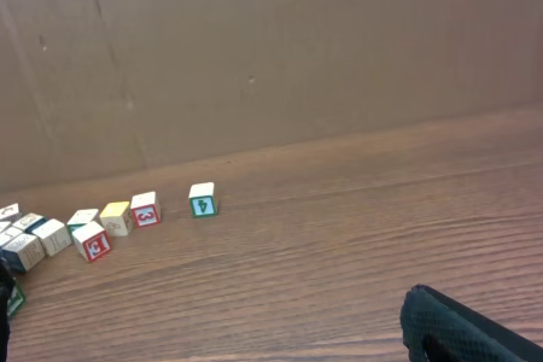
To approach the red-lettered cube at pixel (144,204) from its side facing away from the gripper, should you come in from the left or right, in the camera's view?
left
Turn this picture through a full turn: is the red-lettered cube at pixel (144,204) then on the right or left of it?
left
